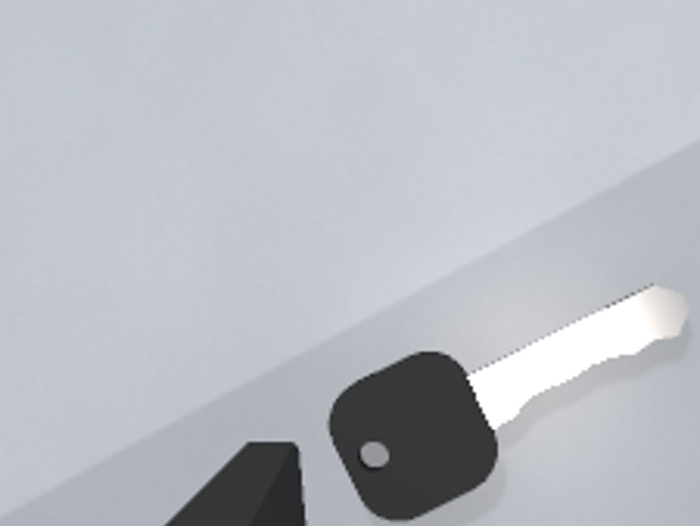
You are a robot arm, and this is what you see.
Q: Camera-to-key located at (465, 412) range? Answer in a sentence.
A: The key located at (465, 412) is at a depth of 10.6 cm.
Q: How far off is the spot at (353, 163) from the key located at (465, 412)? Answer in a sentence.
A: distance from the key located at (465, 412) to the spot at (353, 163) is roughly 3.7 cm
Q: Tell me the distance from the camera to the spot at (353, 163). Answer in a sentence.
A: Looking through the camera, the spot at (353, 163) is about 11.2 cm away.
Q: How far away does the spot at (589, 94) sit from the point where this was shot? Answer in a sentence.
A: The distance between the camera and the spot at (589, 94) comes out to 10.7 cm.
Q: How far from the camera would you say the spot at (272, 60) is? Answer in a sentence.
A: The spot at (272, 60) is at a depth of 11.4 cm.
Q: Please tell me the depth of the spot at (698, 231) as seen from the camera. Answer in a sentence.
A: The spot at (698, 231) has a depth from the camera of 10.5 cm.
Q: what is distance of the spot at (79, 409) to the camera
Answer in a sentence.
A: The spot at (79, 409) has a depth from the camera of 11.7 cm.
